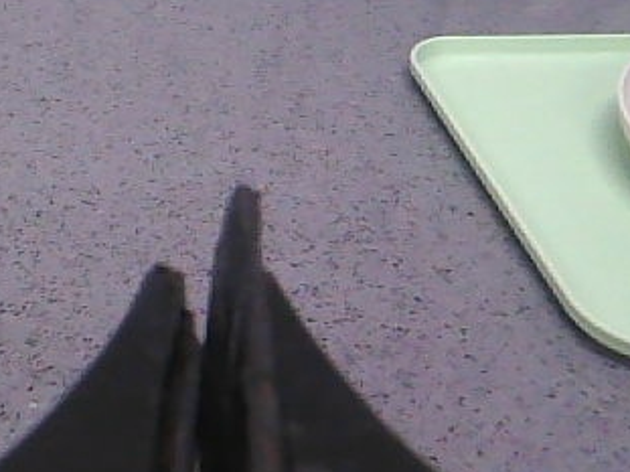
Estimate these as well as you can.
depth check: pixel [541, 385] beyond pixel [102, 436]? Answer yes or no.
Yes.
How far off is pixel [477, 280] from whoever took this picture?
About 43.8 cm.
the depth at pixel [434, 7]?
About 66.9 cm.
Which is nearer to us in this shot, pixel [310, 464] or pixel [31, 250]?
Pixel [310, 464].
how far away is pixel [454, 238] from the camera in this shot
About 45.9 cm.
